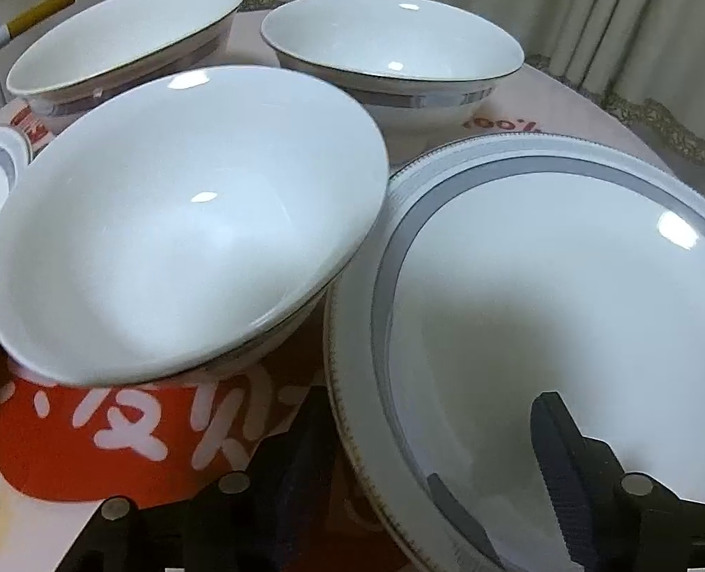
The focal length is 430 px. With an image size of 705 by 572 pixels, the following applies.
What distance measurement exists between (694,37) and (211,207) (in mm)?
1008

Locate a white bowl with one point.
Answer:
(182,221)

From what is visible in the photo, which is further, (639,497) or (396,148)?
(396,148)

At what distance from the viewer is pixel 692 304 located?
0.501ft

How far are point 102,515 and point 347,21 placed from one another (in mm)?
262

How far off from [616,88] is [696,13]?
280 mm

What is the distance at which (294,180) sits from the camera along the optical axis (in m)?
0.170

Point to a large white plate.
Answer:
(572,304)

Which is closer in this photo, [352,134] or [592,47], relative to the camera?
[352,134]

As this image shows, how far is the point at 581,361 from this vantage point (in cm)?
14.9

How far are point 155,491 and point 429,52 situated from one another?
0.263 meters

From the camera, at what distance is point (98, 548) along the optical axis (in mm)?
59

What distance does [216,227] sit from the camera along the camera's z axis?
17.5 centimetres

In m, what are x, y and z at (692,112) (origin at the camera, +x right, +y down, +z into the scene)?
(0.768, -0.413, 0.739)

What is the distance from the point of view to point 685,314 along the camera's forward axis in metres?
0.152

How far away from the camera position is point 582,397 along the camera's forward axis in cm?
14.1

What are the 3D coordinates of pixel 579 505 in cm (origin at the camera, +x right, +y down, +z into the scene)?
(4.2, 4.3, 6.9)

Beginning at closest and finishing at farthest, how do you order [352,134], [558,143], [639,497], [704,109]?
[639,497] → [352,134] → [558,143] → [704,109]

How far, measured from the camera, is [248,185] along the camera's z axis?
7.02 inches
